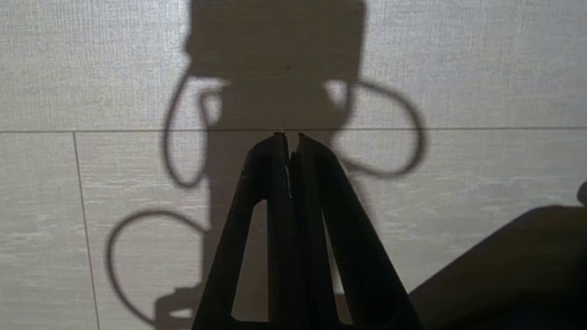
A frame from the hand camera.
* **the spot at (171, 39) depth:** 416 millimeters
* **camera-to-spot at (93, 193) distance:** 454 millimeters
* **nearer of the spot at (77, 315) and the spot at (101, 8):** The spot at (101, 8)
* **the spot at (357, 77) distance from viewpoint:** 439 millimeters
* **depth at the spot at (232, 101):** 437 millimeters
